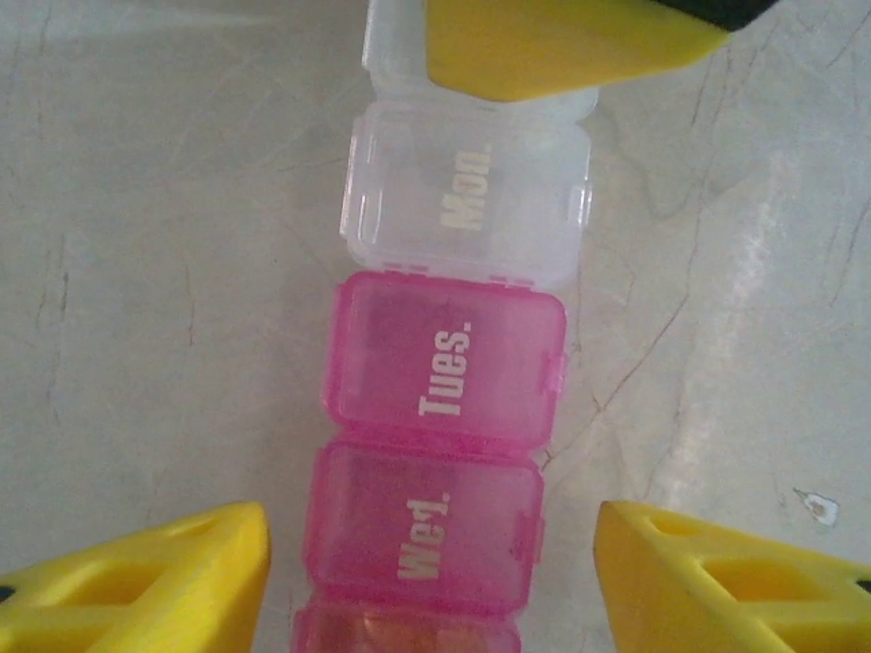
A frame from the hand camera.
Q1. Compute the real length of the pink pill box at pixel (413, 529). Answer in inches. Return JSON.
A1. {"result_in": 1.6}

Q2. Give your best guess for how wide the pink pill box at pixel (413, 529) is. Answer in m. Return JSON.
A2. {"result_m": 0.027}

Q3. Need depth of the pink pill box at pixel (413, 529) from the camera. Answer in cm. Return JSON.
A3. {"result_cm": 9.3}

